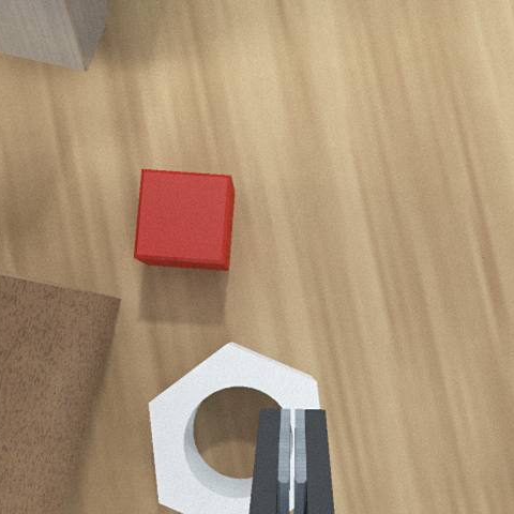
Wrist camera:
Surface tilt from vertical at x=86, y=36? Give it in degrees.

0 deg.

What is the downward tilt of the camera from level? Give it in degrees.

84 deg.

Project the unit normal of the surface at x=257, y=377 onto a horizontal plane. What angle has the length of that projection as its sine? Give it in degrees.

0 deg.

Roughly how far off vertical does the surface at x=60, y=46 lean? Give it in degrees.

17 deg.

